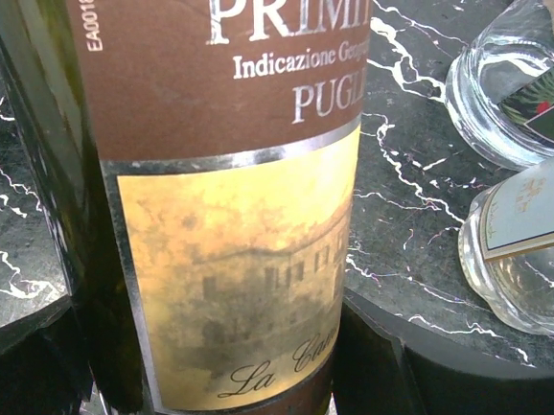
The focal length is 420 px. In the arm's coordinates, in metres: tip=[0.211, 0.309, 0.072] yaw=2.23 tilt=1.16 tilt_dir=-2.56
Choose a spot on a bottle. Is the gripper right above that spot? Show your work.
Bottle: at (541, 240)
Where the gripper would land: (213, 287)
Error right in the picture ≈ 0.143 m
Error up in the picture ≈ 0.022 m
Picture right, in the arm's axes = (cos(yaw), sin(yaw)) = (cos(2.23), sin(2.23)) = (-0.612, 0.790)
Picture up, in the arm's axes = (-sin(yaw), cos(yaw)) = (-0.790, -0.612)
Move = error right * picture right + error up * picture up = 0.143 * (-0.612, 0.790) + 0.022 * (-0.790, -0.612) = (-0.105, 0.100) m
New position = tip + move = (0.211, 0.309) + (-0.105, 0.100) = (0.106, 0.409) m
Length of the move = sqrt((-0.105)^2 + 0.100^2) = 0.145 m
Lined up (within 0.02 m)? 0.145 >= 0.02, so no
